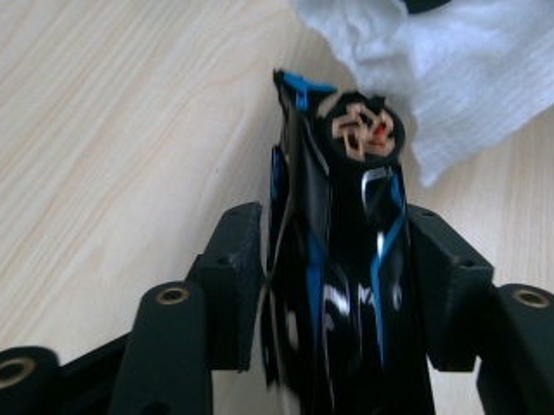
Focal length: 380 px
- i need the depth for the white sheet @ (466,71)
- 4.0 inches or so.
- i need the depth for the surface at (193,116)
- 7.1 inches or so.
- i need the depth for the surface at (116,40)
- 8.0 inches or so.
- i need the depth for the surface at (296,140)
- 3.3 inches or so.
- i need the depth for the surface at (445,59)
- 3.9 inches or so.
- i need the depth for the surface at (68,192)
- 6.5 inches or so.
